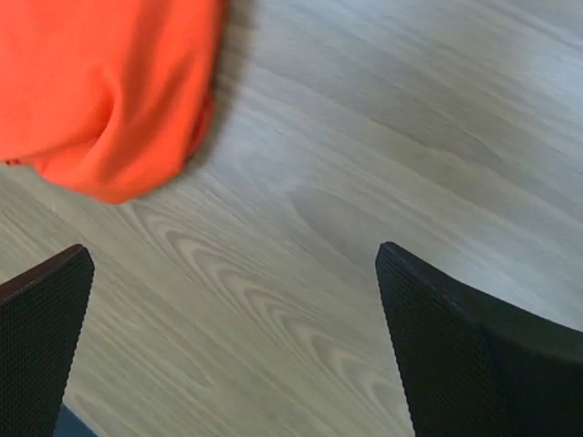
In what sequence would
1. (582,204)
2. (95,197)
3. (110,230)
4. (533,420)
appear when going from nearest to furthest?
(533,420) < (582,204) < (95,197) < (110,230)

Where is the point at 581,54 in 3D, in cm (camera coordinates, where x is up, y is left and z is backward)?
(6.9, -12.1, -21.7)

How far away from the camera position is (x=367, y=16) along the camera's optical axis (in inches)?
9.47

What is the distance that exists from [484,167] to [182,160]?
0.512ft

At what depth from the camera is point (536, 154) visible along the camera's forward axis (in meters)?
0.233

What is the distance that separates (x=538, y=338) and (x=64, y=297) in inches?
4.14

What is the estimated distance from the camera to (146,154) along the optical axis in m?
0.276

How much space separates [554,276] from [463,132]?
0.256 feet

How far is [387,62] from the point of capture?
0.243 metres

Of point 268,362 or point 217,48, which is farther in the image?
point 268,362

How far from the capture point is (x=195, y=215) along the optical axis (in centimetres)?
30.3

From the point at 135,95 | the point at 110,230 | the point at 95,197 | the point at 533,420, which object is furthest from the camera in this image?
the point at 110,230

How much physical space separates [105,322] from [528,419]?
0.327 m

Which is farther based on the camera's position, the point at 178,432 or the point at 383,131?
the point at 178,432

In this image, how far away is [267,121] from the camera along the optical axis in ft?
0.891

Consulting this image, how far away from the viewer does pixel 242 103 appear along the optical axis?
274mm

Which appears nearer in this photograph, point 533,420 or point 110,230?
point 533,420

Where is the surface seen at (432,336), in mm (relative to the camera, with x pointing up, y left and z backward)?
(-24, -29, -109)

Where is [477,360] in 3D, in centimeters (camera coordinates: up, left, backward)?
(-2.4, -3.1, -8.9)

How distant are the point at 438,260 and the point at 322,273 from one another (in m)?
0.062

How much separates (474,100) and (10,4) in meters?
0.250

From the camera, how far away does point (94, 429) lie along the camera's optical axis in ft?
1.266

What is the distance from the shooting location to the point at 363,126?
255mm
